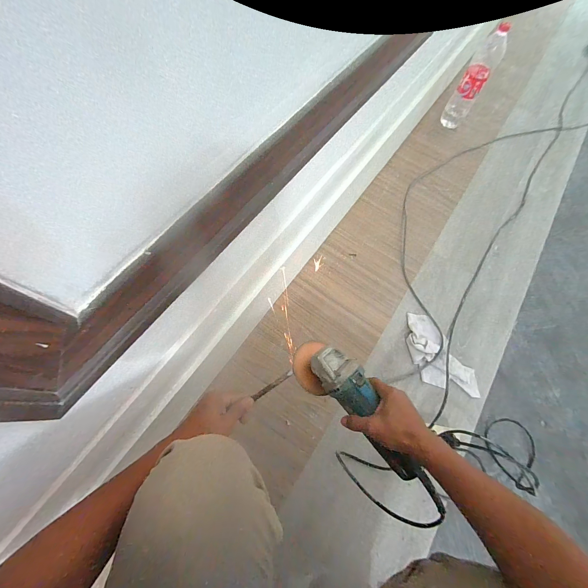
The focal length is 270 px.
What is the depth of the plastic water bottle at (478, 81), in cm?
97.6
